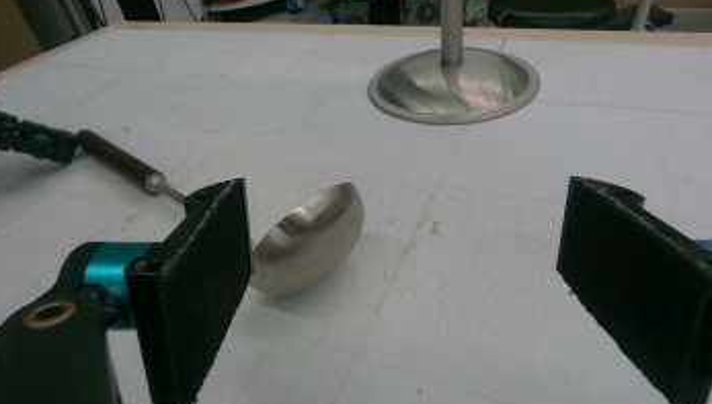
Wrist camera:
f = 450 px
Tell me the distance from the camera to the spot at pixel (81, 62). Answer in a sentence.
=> From the viewpoint of this photo, the spot at pixel (81, 62) is 577 mm away.
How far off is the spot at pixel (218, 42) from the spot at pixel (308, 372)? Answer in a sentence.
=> The real-world distance between the spot at pixel (308, 372) and the spot at pixel (218, 42) is approximately 490 mm.
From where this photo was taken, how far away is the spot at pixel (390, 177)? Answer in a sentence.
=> The estimated depth of the spot at pixel (390, 177) from the camera is 294 mm.
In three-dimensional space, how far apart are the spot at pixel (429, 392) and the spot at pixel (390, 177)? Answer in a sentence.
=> Measured in 3D, the distance from the spot at pixel (429, 392) to the spot at pixel (390, 177) is 147 mm.
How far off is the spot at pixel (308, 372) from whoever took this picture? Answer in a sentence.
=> The depth of the spot at pixel (308, 372) is 194 mm.
